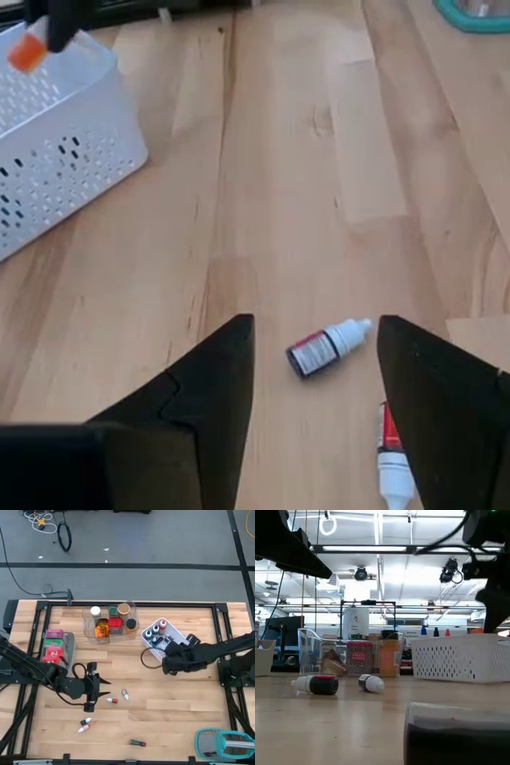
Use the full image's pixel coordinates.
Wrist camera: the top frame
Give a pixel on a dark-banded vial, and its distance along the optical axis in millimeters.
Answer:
(326, 347), 238 millimeters

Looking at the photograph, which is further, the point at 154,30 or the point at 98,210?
the point at 154,30

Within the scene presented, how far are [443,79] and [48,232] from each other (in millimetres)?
339

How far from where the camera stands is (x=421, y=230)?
11.31 inches

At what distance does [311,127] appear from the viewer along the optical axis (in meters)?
0.37

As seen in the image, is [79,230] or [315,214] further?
[79,230]

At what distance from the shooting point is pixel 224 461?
0.07 meters

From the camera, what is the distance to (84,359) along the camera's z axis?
11.12 inches

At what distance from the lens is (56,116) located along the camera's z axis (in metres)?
0.30

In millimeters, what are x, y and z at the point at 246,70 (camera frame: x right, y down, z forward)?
(-7, -176, 438)

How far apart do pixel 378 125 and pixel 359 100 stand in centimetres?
3.5

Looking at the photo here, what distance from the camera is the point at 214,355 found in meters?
0.08

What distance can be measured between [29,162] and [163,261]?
0.354 ft

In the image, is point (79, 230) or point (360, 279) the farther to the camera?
point (79, 230)

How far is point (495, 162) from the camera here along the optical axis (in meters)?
0.31

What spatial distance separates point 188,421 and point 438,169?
0.30m

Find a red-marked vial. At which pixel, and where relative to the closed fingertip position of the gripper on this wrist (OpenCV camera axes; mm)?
(390, 461), offset (44, 71, 90)

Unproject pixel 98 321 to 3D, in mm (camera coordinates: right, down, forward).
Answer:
(-100, 42, 298)

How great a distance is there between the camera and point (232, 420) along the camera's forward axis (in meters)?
0.08
